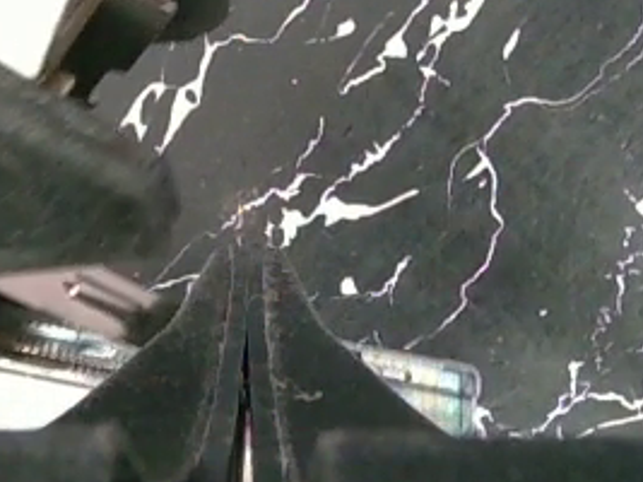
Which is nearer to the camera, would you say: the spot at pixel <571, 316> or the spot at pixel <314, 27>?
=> spot at pixel <571, 316>
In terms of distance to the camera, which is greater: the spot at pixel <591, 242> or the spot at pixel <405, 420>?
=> spot at pixel <591, 242>
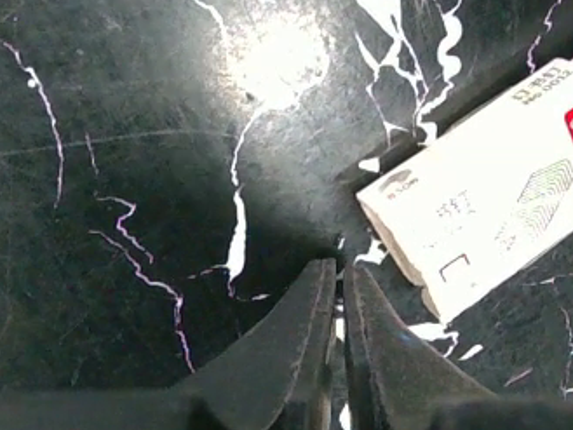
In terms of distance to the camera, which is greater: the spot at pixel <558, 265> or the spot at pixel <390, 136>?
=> spot at pixel <558, 265>
